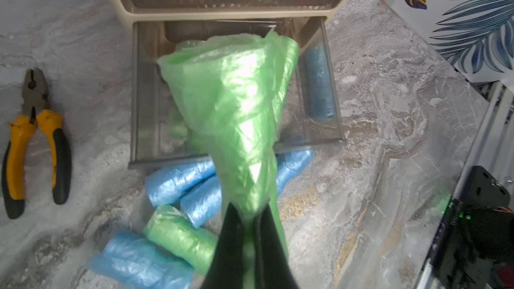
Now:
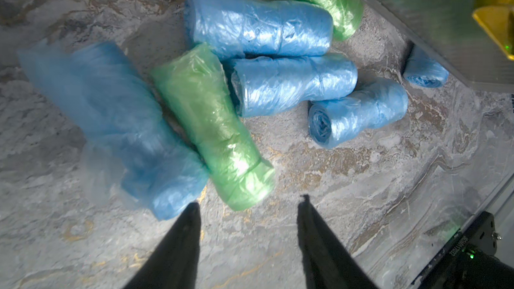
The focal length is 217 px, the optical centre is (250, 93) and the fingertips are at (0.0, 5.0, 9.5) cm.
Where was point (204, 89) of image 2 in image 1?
[166, 229]
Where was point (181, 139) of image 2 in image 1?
[171, 257]
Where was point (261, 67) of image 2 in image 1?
[194, 195]
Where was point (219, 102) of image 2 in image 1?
[178, 229]
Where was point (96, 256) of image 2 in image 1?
out of view
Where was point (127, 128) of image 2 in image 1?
[137, 271]
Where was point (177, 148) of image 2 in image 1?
[167, 266]
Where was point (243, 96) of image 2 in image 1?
[189, 218]
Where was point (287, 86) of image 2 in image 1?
[212, 197]
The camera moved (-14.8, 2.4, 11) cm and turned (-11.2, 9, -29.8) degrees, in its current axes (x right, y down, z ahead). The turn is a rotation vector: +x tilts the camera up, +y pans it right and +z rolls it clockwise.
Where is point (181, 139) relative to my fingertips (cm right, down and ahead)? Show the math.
Match in image 1: (171, 257)
Lens distortion: small
With the camera's turn undone = (171, 257) rotated by (11.2, -9, 29.8) degrees = (79, 146)
Disparity in x = 79 - 181 = -102 px
Pixels from centre = 79 - 250 = -171 px
Depth = (focal length × move right - pixels from centre × move ahead) / disparity = (217 × (-14.8) - (-171) × 11) / (-102) = (-3211.6 - (-1881)) / (-102) = -1330.6 / (-102) = 13.0 cm
Right of the camera ≈ -4.2 cm
Down from the camera ≈ 2.6 cm
Offset = (right, down, depth) - fingertips = (-4.2, 2.6, 13.0) - (0.0, 5.0, 9.5) = (-4.2, -2.4, 3.5) cm
Between the fingers? no
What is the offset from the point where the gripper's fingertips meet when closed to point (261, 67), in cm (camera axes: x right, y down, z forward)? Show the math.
Match in image 1: (194, 195)
Lens distortion: small
With the camera's turn undone = (194, 195) rotated by (11.2, -9, 29.8) degrees = (127, 104)
Disparity in x = 127 - 261 = -134 px
Pixels from centre = 127 - 250 = -123 px
Depth = (focal length × move right - pixels from centre × move ahead) / disparity = (217 × (-14.8) - (-123) × 11) / (-134) = (-3211.6 - (-1353)) / (-134) = -1858.6 / (-134) = 13.9 cm
Right of the camera ≈ 0.7 cm
Down from the camera ≈ -1.5 cm
Offset = (right, down, depth) - fingertips = (0.7, -1.5, 13.9) - (0.0, 5.0, 9.5) = (0.7, -6.5, 4.4) cm
Between the fingers? no
